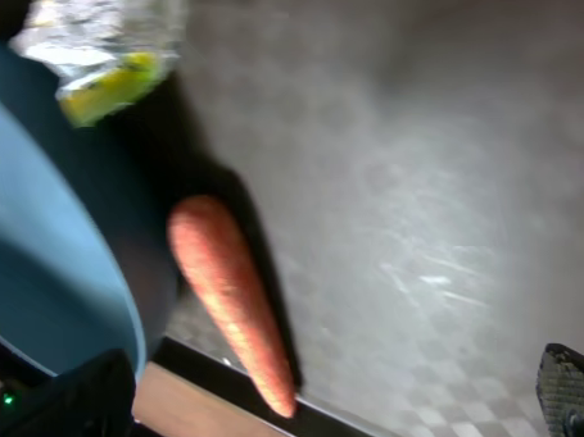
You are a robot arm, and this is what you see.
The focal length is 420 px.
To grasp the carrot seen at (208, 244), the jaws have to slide left.
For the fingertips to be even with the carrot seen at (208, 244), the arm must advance 76 mm.
